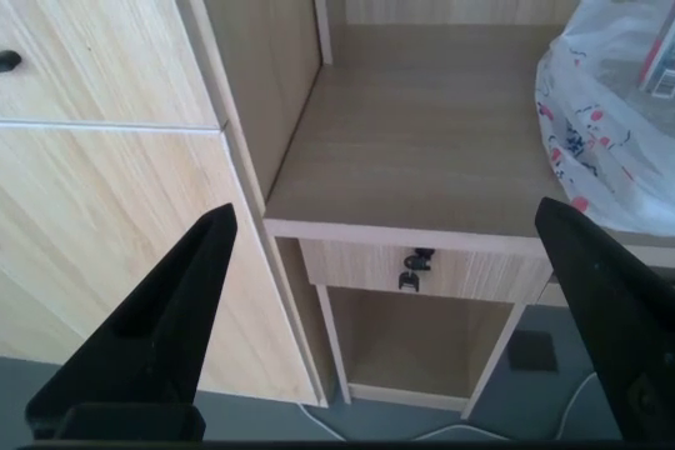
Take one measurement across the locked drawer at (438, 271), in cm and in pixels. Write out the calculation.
Actual span ≈ 28.2 cm
Edge pixels: (305, 261), (546, 280)
Span in the image = √((546 − 305)² + (280 − 261)²) = 242 px
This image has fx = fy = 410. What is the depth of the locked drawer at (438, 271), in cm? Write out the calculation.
Depth = focal length × actual span ÷ span in the image = 410 × 28.2 ÷ 242 = 47.8 cm
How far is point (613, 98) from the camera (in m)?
0.384
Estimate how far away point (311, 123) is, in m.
0.526
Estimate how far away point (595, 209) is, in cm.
39.1
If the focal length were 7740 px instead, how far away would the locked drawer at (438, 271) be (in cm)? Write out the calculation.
Depth = focal length × actual span ÷ span in the image = 7740 × 28.2 ÷ 242 = 901.9 cm
